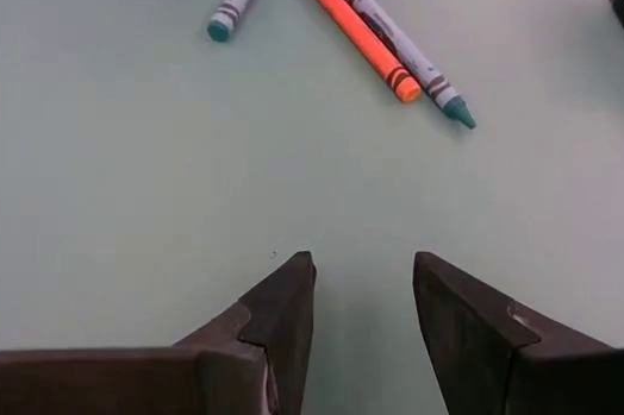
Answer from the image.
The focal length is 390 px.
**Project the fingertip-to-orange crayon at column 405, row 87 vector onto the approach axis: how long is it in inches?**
2.9

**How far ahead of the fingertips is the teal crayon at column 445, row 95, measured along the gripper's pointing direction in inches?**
2.9

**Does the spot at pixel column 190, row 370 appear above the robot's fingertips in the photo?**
no

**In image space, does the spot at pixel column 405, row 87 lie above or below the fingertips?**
above

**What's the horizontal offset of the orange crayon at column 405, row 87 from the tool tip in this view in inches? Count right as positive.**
+0.9

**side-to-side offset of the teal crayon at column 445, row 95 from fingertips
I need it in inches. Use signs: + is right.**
+1.6

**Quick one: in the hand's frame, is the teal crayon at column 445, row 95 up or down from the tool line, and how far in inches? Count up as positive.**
+1.7

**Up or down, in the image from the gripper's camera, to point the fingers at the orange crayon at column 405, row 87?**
up

